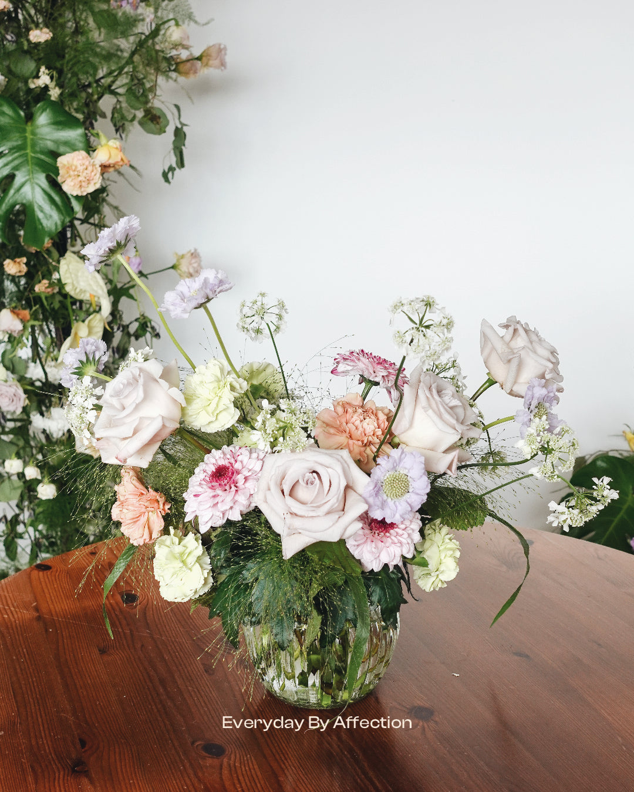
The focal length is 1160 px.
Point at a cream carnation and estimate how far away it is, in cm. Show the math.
Pixel: (181, 566)
Edge pixels: (172, 528), (188, 599)
Span in the image = √((188 − 172)² + (599 − 528)²) = 73 px
Actual span ≈ 5.8 cm
Distance from the camera = focal length × actual span ÷ span in the image = 1160 × 5.8 ÷ 73 = 92.2 cm
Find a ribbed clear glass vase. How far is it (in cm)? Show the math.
Pixel: (320, 663)
Edge pixels: (255, 667), (390, 659)
Span in the image = √((390 − 255)² + (667 − 659)²) = 135 px
Actual span ≈ 11.1 cm
Distance from the camera = focal length × actual span ÷ span in the image = 1160 × 11.1 ÷ 135 = 95.4 cm
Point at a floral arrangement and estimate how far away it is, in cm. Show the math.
Pixel: (312, 474)
Edge pixels: (74, 431), (613, 494)
Span in the image = √((613 − 74)² + (494 − 431)²) = 543 px
Actual span ≈ 42.6 cm
Distance from the camera = focal length × actual span ÷ span in the image = 1160 × 42.6 ÷ 543 = 91.0 cm
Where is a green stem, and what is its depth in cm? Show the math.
Pixel: (158, 310)
Edge pixels: (120, 254), (194, 368)
Span in the image = √((194 − 120)² + (368 − 254)²) = 136 px
Actual span ≈ 11.2 cm
Distance from the camera = focal length × actual span ÷ span in the image = 1160 × 11.2 ÷ 136 = 95.5 cm
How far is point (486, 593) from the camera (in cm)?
117.8
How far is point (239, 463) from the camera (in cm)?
88.7
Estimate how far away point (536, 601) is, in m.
1.17
